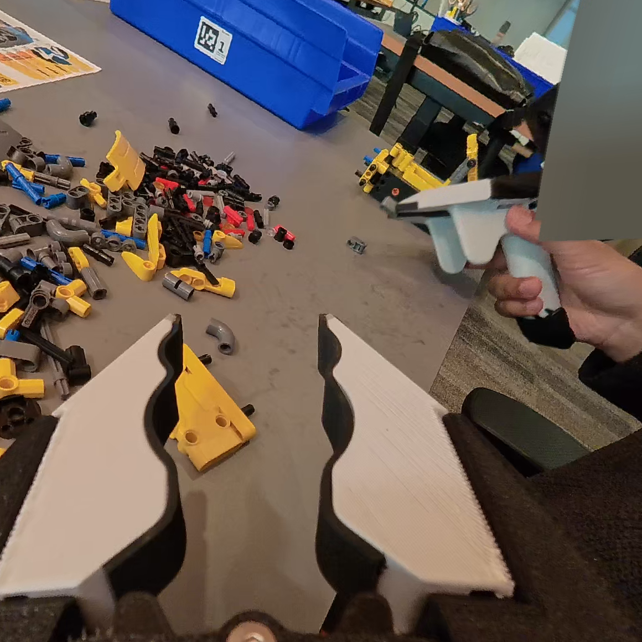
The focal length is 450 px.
Check whether the distance from the camera to the grey desk at pixel (327,189) is below 8 inches.

No.

What's the 3D distance the spot at (543,79) to the grey desk at pixel (327,189) (inches)?

88.2 inches.

Depth to the spot at (370,508), please. Give it in inches.

2.9 inches.

Who is nearer to the camera, the spot at (459,306) or the spot at (543,79)?

The spot at (459,306).

Estimate depth: the spot at (480,398). Give it in inches.

18.3 inches.

Check whether the distance from the camera to the spot at (29,559) is below 3.9 inches.

Yes.

